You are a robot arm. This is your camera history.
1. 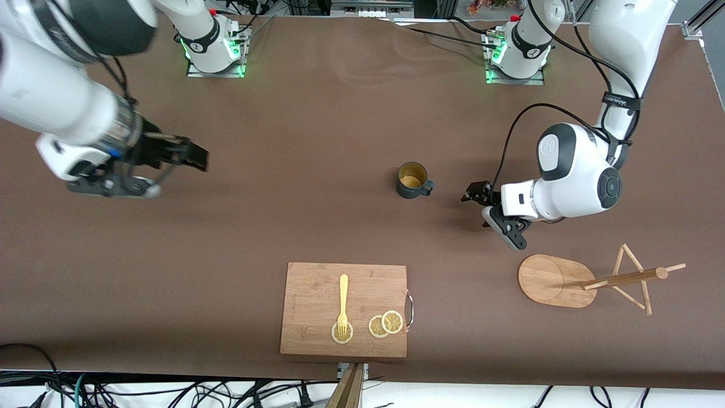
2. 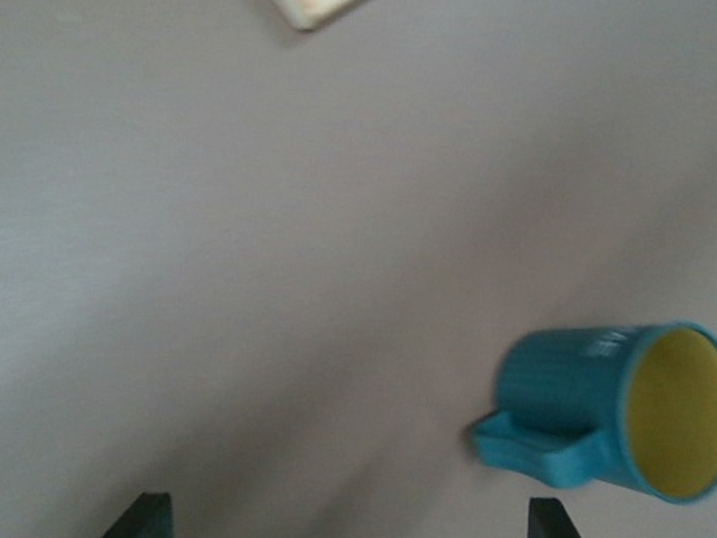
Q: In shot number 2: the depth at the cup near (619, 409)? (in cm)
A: 25 centimeters
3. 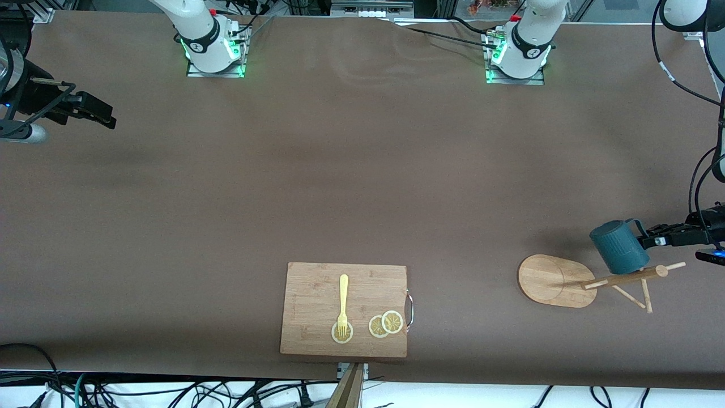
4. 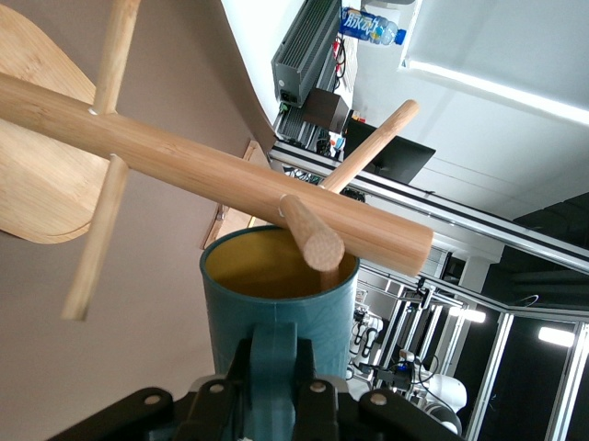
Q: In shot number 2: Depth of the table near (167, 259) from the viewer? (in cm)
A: 27 centimeters
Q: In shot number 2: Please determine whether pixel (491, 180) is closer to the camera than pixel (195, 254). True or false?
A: false
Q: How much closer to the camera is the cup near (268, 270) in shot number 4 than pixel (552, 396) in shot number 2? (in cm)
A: 9 centimeters
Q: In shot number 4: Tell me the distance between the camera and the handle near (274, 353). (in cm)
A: 13 centimeters
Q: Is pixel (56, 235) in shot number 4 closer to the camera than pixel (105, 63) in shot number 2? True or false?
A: false
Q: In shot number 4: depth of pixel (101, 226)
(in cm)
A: 17 centimeters
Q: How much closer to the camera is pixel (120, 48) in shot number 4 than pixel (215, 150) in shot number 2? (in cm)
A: 12 centimeters
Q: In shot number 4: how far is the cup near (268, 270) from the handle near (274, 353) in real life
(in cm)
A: 8 centimeters
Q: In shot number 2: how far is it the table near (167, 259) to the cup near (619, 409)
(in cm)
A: 21 centimeters
